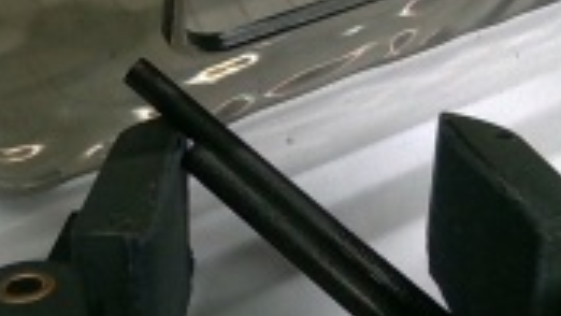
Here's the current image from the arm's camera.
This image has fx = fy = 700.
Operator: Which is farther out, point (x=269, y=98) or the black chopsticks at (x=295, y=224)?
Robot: point (x=269, y=98)
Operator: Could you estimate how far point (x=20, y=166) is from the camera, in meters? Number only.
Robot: 0.111
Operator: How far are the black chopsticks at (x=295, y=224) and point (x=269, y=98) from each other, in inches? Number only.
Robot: 2.0
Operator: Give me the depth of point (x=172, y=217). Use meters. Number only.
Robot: 0.080
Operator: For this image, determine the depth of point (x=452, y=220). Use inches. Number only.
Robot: 3.6
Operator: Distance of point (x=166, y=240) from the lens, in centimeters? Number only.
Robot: 7.6
